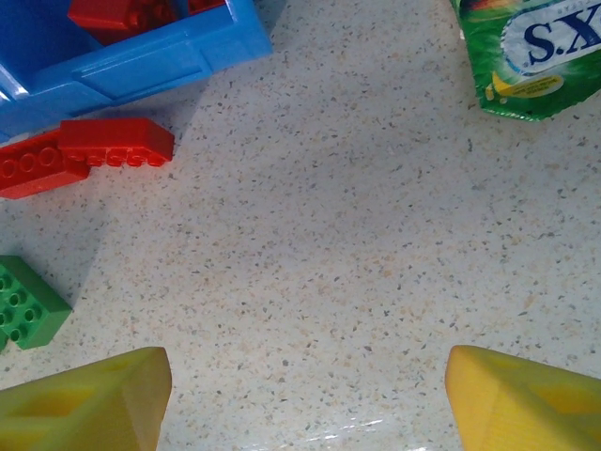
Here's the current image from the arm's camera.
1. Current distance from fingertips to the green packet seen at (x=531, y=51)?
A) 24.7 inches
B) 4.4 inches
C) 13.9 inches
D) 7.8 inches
D
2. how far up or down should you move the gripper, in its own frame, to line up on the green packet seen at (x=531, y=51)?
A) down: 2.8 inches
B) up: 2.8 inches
B
